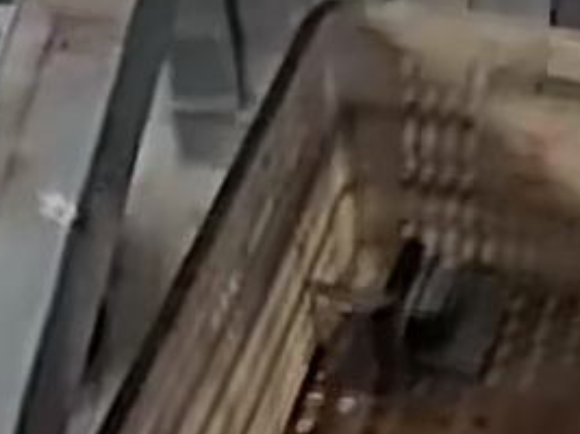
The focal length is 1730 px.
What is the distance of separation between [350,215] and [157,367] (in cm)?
34.1

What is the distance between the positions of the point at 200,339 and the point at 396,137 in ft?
1.048

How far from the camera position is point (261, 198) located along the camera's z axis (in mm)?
1150

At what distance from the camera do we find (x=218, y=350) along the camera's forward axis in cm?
111.2

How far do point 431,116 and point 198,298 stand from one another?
29.1cm

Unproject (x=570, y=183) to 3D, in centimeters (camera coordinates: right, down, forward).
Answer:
(21.0, -2.6, 129.1)

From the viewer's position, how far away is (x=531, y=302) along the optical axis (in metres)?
1.375

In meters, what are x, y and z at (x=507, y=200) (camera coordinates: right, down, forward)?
(0.169, -0.013, 1.339)

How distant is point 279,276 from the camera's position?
1.215 meters

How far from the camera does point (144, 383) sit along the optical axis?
103.6cm

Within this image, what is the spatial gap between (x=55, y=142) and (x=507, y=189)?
44.3 cm

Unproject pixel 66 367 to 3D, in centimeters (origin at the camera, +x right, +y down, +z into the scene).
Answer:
(-12.4, 8.4, 97.5)

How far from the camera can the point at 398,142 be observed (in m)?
1.342

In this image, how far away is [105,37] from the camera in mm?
1069

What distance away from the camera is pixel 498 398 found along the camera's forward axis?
4.292ft

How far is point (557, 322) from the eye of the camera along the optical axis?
1378 mm
